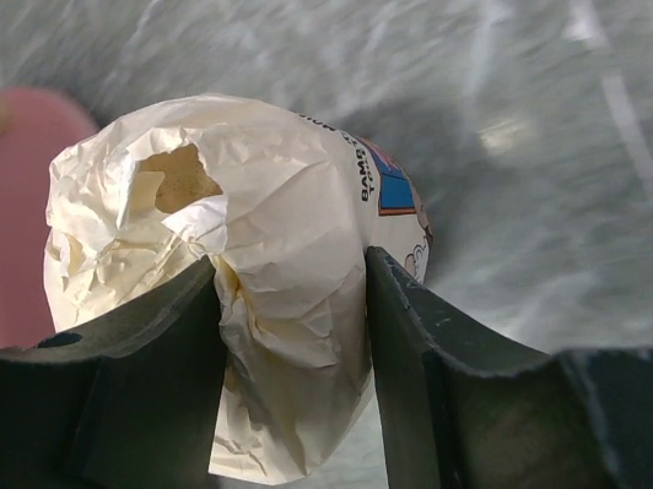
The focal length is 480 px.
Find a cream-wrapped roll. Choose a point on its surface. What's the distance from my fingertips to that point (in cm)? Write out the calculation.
Where the fingertips would meet: at (302, 255), depth ≈ 14.9 cm
Cream-wrapped roll: at (244, 183), depth ≈ 11.9 cm
Ahead = object depth - fingertip depth = 11.9 - 14.9 = -3.0 cm
Right of the fingertips ≈ -1.3 cm
Down from the fingertips ≈ -2.1 cm
Distance = √(ahead² + right² + down²) = √((-3.0)² + (-1.3)² + (-2.1)²) = 3.9 cm
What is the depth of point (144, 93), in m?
0.33
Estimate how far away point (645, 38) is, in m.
0.20
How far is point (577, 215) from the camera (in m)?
0.22
